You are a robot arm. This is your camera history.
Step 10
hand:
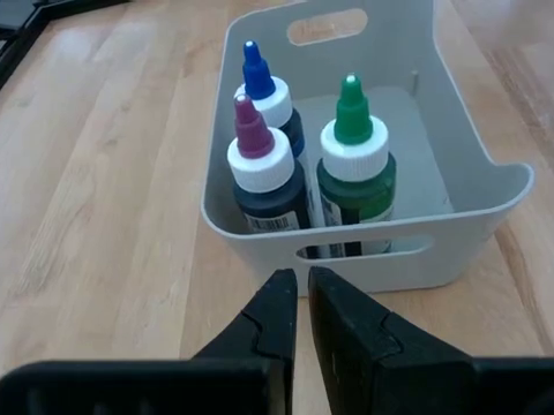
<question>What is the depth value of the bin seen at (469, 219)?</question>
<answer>approximately 15.0 cm</answer>
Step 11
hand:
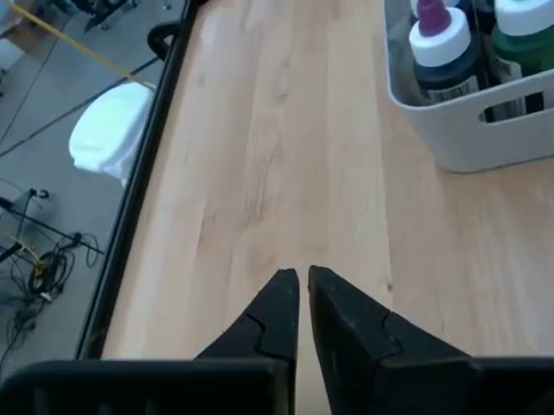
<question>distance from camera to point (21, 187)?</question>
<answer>approximately 316.4 cm</answer>
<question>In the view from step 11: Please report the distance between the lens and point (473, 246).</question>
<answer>approximately 23.6 cm</answer>
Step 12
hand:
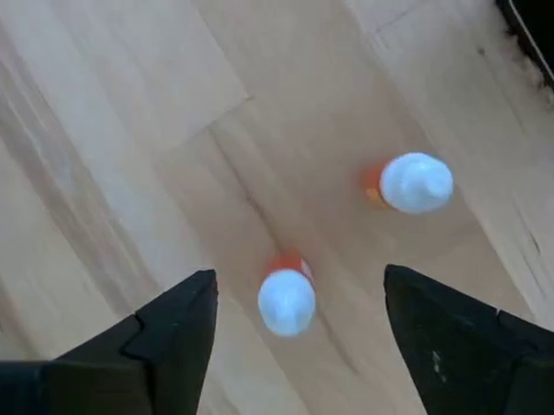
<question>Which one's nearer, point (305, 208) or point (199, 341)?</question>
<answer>point (199, 341)</answer>
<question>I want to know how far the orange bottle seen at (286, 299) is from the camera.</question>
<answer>approximately 10.5 cm</answer>
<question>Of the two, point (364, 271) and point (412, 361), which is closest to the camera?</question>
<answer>point (412, 361)</answer>
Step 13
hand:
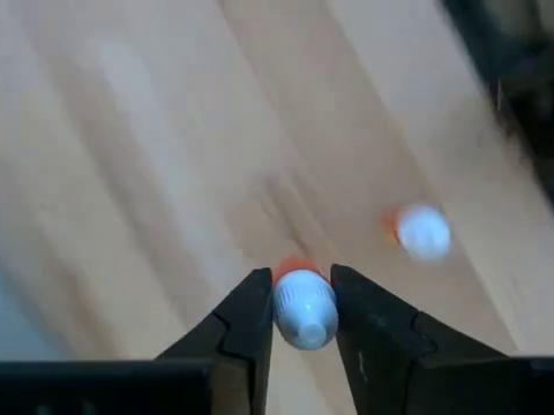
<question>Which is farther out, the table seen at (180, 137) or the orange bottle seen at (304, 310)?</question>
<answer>the table</answer>
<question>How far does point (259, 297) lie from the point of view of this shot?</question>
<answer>approximately 8.2 cm</answer>
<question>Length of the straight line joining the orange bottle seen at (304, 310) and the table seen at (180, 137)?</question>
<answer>approximately 13.0 cm</answer>
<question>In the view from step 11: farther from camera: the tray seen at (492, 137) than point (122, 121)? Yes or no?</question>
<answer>no</answer>
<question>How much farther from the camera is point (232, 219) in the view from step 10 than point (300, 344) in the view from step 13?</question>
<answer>11.6 cm</answer>
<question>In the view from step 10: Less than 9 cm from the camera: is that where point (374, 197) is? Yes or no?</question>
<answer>no</answer>
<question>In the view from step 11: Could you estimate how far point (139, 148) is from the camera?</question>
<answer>approximately 52.2 cm</answer>
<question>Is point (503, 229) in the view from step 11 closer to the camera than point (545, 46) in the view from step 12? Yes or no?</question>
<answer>no</answer>
